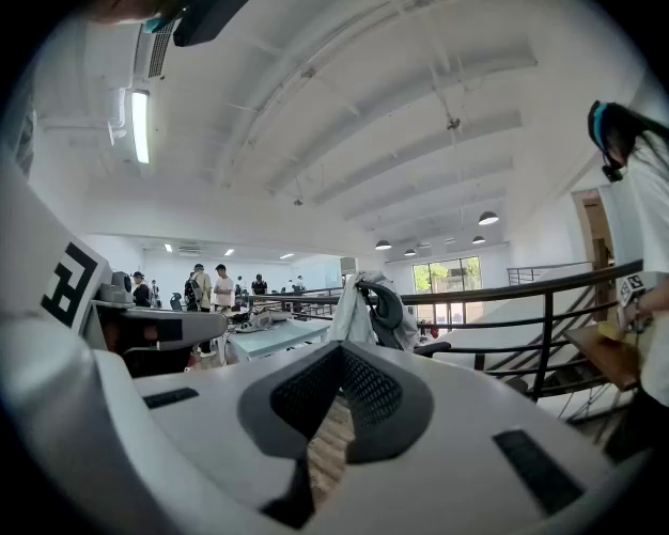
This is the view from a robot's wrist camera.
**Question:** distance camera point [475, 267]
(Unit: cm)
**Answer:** Its depth is about 651 centimetres.

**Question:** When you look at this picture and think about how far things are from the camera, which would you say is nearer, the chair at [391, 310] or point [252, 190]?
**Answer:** The chair at [391, 310] is the nearer one.

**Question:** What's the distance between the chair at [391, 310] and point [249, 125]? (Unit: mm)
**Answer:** Roughly 3533 millimetres in a straight line.

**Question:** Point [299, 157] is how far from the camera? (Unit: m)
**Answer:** It's 3.45 metres away.

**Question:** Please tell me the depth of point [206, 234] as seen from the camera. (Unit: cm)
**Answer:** 383 centimetres from the camera.

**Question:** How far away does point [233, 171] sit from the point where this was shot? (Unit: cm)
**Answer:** Somewhere near 316 centimetres.

